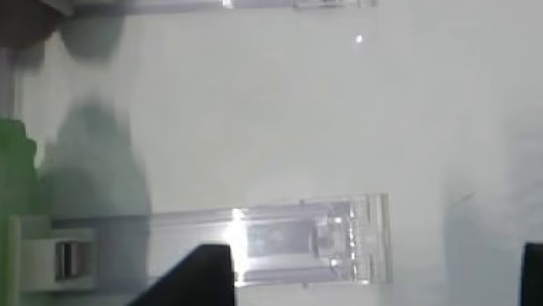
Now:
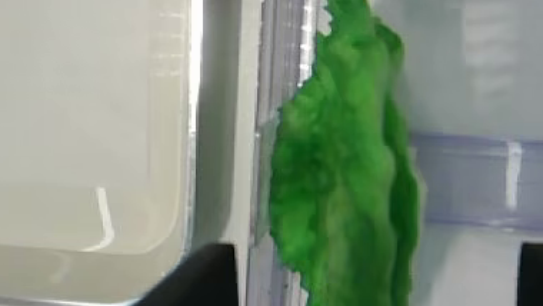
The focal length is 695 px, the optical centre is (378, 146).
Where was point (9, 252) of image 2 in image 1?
out of view
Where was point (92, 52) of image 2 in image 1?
out of view
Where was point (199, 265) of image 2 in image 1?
on the gripper
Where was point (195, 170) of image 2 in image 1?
out of view
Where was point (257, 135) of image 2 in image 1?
out of view
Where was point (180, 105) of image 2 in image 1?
out of view
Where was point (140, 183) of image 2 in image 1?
out of view
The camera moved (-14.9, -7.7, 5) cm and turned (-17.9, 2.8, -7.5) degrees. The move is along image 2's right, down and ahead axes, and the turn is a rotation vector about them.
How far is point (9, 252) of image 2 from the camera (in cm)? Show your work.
Match in image 1: out of view, so can't triangulate
Depth ≈ 25.4 cm
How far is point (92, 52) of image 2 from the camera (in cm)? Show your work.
Match in image 1: out of view, so can't triangulate
Depth ≈ 24.4 cm
